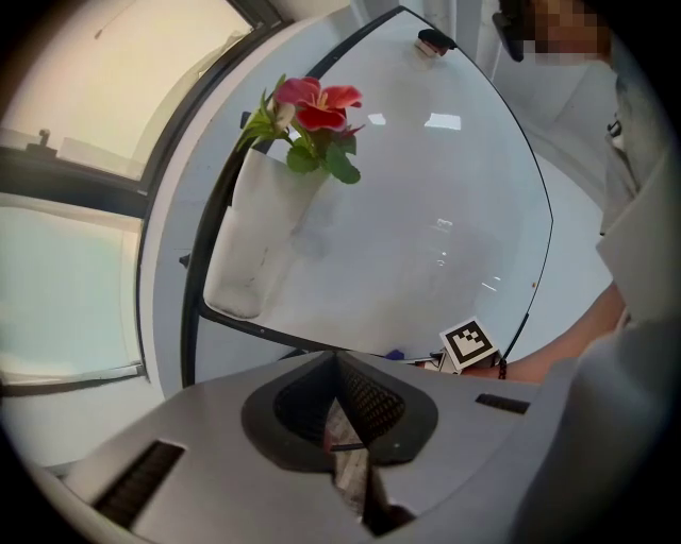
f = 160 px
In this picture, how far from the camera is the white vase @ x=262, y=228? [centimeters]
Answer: 12.5
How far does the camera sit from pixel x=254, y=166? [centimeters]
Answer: 10.3
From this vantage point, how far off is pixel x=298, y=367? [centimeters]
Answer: 8.0
